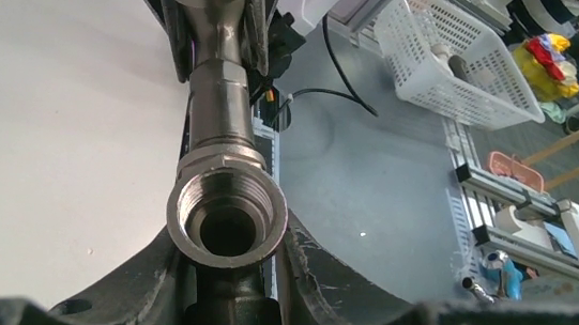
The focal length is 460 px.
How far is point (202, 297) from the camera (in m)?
0.108
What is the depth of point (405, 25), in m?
0.830
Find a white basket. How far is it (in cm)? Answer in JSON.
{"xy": [490, 102], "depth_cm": 86.4}
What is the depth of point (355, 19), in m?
0.877
